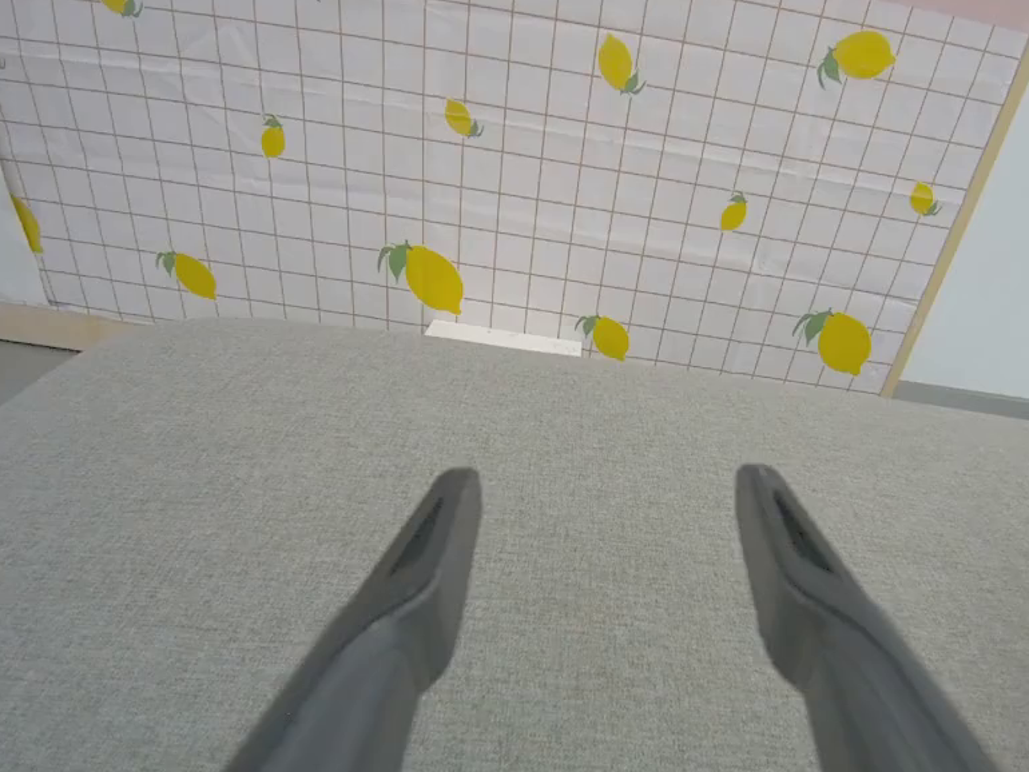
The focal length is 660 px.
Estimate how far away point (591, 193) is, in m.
0.863
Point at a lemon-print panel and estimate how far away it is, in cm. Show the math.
Location: (531, 156)
Opposite edges: (10, 187), (970, 187)
Size in pixels = 970 - 10 = 960 px
Physical size: about 128.6 cm
Depth = focal length * physical size / size in pixels = 660 * 128.6 / 960 = 88.4 cm
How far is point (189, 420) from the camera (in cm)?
33.1
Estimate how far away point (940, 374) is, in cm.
117.8
